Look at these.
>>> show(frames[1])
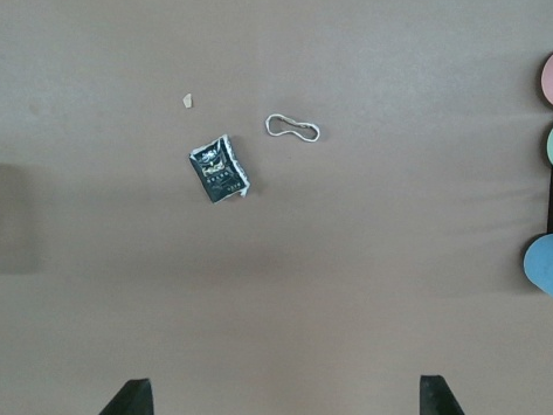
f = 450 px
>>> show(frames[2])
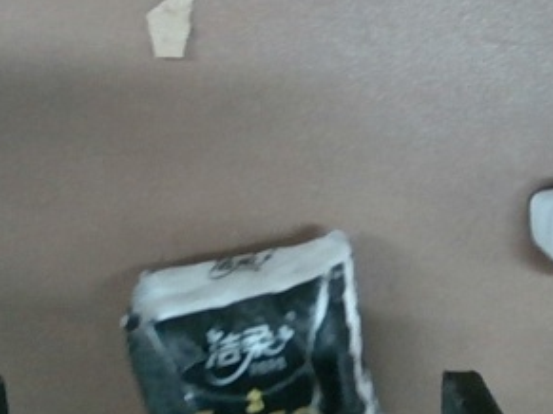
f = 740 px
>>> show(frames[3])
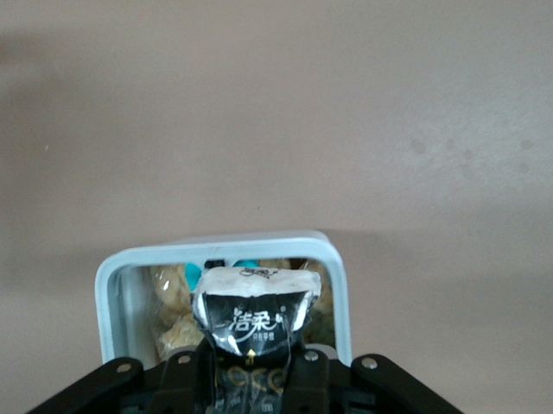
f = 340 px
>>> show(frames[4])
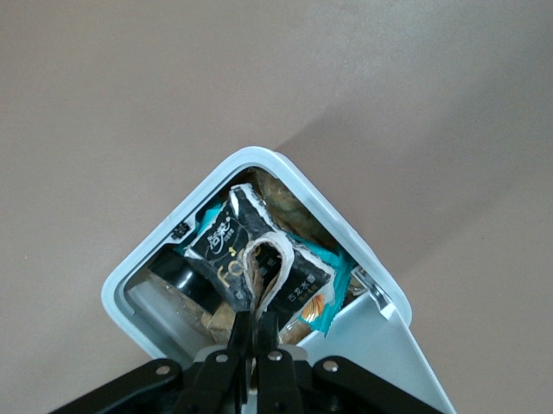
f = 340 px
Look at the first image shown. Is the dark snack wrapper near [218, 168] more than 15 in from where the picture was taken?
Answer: Yes
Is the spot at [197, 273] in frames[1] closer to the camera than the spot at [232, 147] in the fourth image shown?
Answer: No
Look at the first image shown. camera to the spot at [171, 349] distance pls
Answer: Approximately 26.7 in
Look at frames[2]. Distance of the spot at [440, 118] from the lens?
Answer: Approximately 7.5 in
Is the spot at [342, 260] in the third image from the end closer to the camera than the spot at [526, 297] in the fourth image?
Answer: Yes
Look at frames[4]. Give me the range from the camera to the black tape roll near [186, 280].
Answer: Approximately 8.4 in
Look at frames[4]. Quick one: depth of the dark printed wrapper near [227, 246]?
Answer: Approximately 7.8 in
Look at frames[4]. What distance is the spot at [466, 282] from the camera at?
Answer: Approximately 12.1 in
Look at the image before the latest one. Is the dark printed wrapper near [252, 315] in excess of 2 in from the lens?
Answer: Yes
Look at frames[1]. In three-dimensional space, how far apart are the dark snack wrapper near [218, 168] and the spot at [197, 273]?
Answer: Approximately 6.3 in
